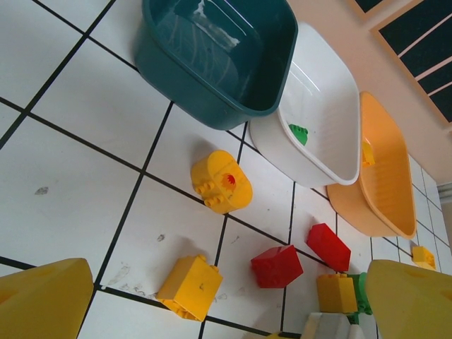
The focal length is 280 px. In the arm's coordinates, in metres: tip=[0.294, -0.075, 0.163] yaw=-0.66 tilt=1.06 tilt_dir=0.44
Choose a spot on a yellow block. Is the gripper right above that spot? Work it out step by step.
Yellow block: pixel (189, 286)
Where the gripper would land: (96, 286)
Error right in the image ≈ 0.060 m
Error up in the image ≈ 0.001 m
Image right, in the arm's axes = (cos(yaw), sin(yaw)) = (cos(-0.66), sin(-0.66)) = (0.790, -0.613)
Image up, in the arm's axes = (-sin(yaw), cos(yaw)) = (0.613, 0.790)
Move = error right × image right + error up × image up = 0.060 × (0.790, -0.613) + 0.001 × (0.613, 0.790) = (0.048, -0.036) m
Target = tip + move = (0.294, -0.075) + (0.048, -0.036) = (0.342, -0.111) m
Distance to move = √(0.048² + (-0.036)²) = 0.060 m
Lined up (within 0.02 m)? 0.060 ≥ 0.02, so no
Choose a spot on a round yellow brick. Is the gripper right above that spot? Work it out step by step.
Round yellow brick: pixel (221, 181)
Where the gripper would land: (96, 286)
Error right in the image ≈ 0.089 m
Error up in the image ≈ 0.094 m
Image right, in the arm's axes = (cos(yaw), sin(yaw)) = (cos(-0.66), sin(-0.66)) = (0.790, -0.613)
Image up, in the arm's axes = (-sin(yaw), cos(yaw)) = (0.613, 0.790)
Move = error right × image right + error up × image up = 0.089 × (0.790, -0.613) + 0.094 × (0.613, 0.790) = (0.128, 0.020) m
Target = tip + move = (0.294, -0.075) + (0.128, 0.020) = (0.422, -0.055) m
Distance to move = √(0.128² + 0.020²) = 0.130 m
Lined up (within 0.02 m)? 0.130 ≥ 0.02, so no
